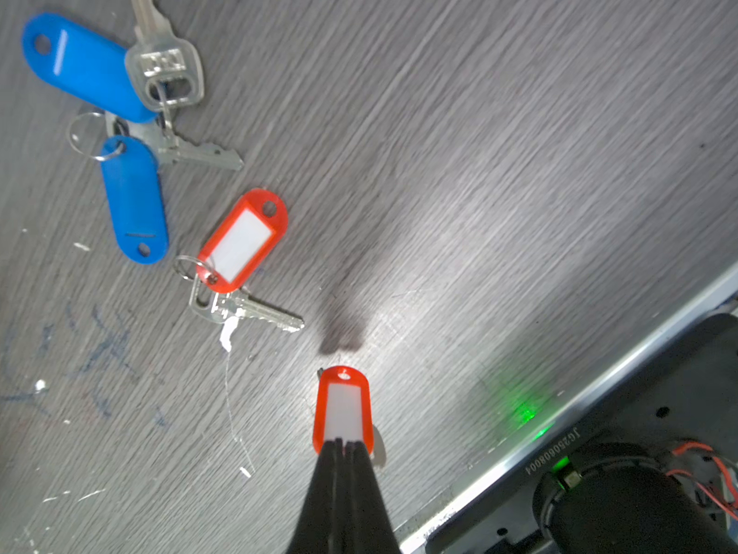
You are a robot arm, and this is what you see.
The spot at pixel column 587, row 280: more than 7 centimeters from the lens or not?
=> Yes
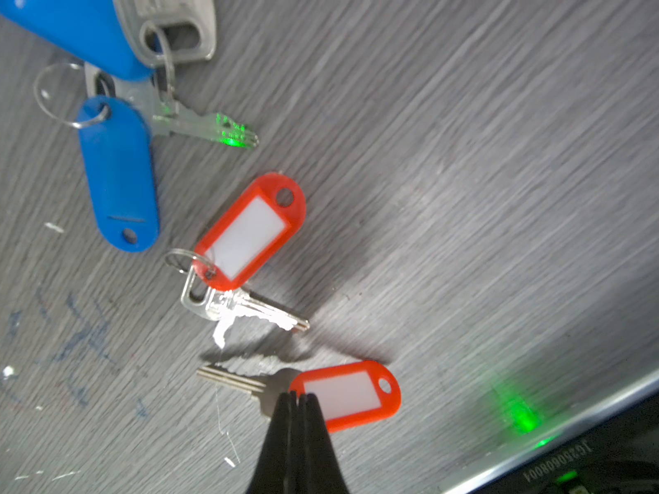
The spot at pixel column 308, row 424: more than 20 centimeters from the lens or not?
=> No
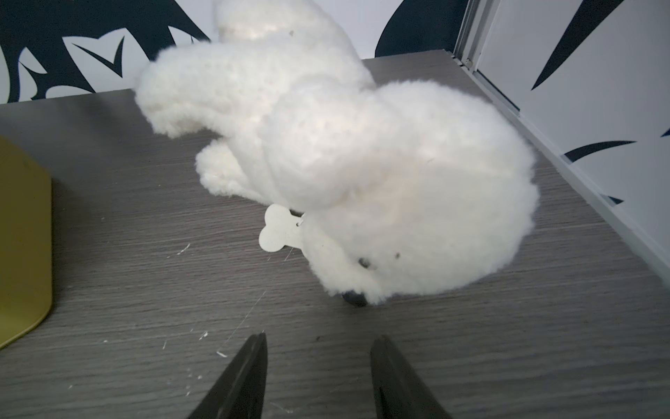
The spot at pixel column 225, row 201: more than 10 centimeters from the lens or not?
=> Yes
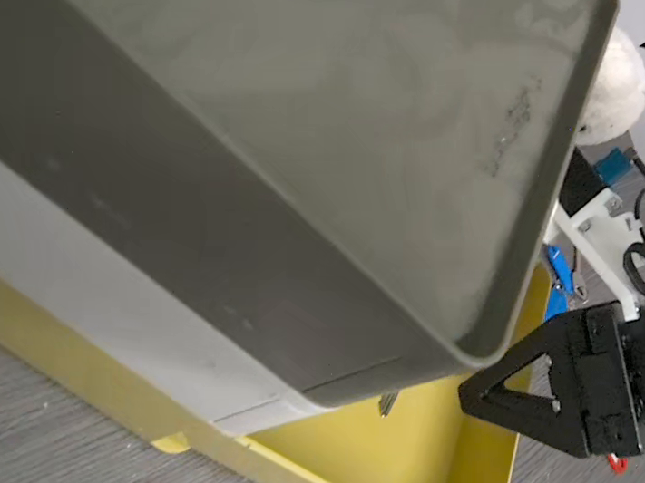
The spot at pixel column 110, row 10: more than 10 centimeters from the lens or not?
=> Yes
